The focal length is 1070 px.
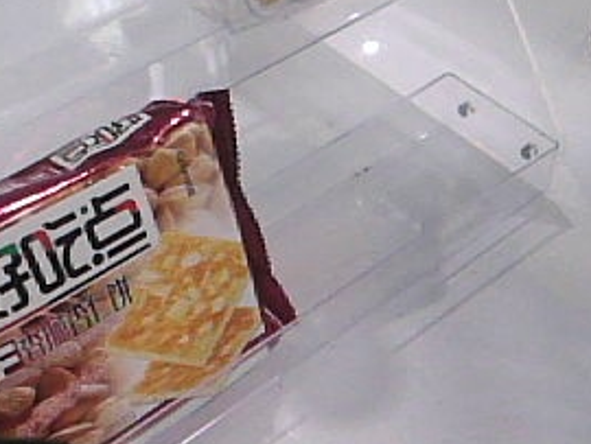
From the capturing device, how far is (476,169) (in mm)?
574

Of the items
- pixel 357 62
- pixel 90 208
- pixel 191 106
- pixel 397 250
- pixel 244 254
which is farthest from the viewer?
pixel 357 62

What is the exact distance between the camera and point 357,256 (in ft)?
1.741

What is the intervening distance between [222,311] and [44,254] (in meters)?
0.089

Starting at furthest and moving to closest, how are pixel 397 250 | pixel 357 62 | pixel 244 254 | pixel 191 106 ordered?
pixel 357 62 > pixel 397 250 > pixel 244 254 > pixel 191 106

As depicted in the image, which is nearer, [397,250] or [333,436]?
[333,436]

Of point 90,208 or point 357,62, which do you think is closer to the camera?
point 90,208

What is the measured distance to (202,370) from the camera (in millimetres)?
446

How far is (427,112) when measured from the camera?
1.991 feet

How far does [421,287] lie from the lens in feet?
1.694

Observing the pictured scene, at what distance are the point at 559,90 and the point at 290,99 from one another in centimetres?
15.5

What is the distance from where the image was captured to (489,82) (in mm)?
626

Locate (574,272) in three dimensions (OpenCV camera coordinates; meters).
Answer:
(0.137, 0.025, 0.524)

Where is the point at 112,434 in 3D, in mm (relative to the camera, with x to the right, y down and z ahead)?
(-73, 85, 425)

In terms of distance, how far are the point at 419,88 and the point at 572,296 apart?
0.555 feet

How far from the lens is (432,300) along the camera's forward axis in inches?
20.11

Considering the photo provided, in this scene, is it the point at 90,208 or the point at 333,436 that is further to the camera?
the point at 333,436

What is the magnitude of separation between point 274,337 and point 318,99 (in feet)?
0.616

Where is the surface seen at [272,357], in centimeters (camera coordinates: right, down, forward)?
(-1.0, 6.2, 48.6)

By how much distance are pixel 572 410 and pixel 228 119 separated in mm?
197

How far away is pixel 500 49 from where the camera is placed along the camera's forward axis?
64.7cm

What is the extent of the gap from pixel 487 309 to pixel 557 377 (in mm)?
48

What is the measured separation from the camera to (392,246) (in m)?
0.535
